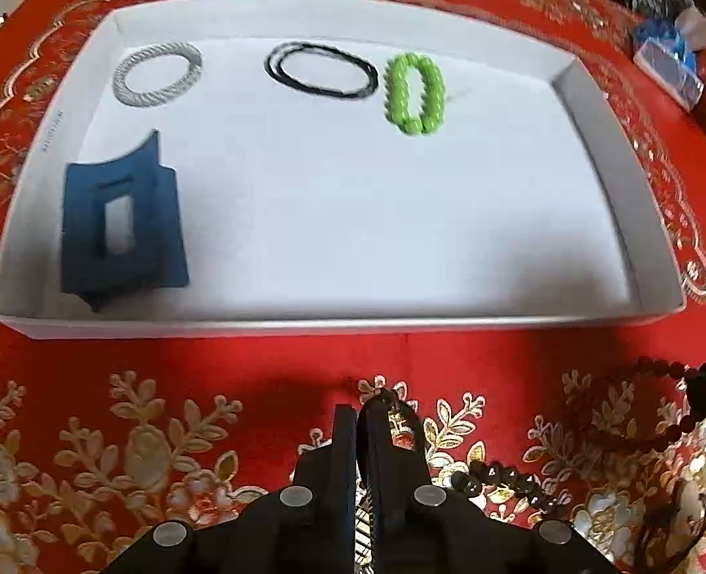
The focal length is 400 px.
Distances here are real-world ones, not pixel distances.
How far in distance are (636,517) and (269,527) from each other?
214 millimetres

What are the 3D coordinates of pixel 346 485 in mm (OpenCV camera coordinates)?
(-2, 43, 81)

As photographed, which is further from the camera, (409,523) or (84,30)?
(84,30)

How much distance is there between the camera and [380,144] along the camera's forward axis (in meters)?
0.20

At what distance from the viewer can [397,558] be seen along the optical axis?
6.4 centimetres

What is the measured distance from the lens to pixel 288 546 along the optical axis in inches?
2.58

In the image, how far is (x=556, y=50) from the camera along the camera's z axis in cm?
24.2

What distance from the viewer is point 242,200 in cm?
17.8

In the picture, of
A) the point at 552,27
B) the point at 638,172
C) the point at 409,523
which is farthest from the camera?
the point at 552,27

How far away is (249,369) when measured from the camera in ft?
0.51

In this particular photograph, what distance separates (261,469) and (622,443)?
7.28 inches

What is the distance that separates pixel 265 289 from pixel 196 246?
3.7cm

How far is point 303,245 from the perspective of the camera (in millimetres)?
176

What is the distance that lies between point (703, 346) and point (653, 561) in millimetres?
156

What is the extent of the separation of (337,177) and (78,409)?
0.518 feet

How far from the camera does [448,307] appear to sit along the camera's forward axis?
0.582 ft

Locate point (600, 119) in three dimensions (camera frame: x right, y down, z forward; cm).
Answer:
(17.5, -12.5, 23.3)

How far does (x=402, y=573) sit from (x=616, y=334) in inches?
7.69

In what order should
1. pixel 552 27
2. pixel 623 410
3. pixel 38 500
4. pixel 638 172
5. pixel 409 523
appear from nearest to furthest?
pixel 409 523
pixel 38 500
pixel 623 410
pixel 638 172
pixel 552 27

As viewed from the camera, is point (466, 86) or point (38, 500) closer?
point (38, 500)

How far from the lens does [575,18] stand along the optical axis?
1.194 feet

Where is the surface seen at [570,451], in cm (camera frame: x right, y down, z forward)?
(10.7, 7.8, 16.5)

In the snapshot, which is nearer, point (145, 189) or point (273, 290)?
point (145, 189)
